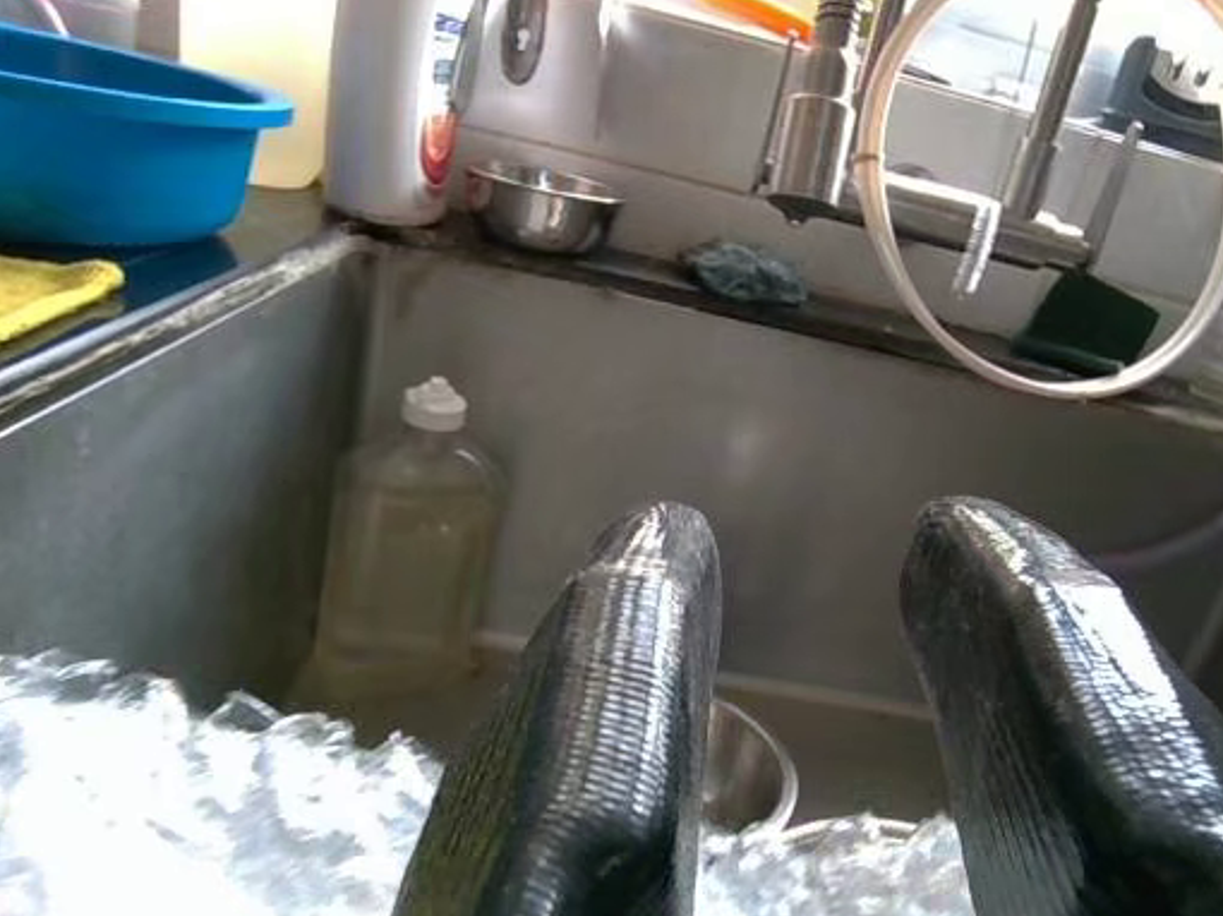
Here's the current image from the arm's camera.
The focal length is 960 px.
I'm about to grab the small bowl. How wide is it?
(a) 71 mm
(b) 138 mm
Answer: (a) 71 mm
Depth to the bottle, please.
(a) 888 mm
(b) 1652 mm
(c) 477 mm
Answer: (c) 477 mm
